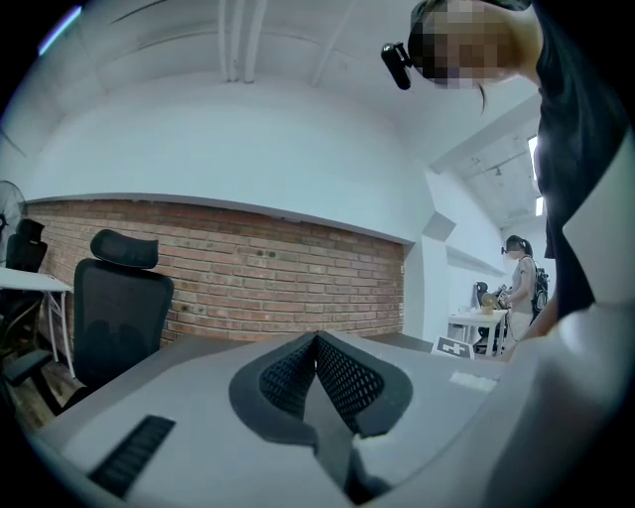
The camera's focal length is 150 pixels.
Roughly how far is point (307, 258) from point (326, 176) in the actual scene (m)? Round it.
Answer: ~0.56 meters
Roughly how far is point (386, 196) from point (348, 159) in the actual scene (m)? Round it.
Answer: ~0.41 meters
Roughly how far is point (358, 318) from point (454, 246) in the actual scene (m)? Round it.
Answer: ~1.39 meters
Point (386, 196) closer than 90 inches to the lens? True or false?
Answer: true
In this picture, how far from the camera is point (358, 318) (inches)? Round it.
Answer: ~38 inches
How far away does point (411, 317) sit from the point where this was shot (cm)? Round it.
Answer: ~104 centimeters
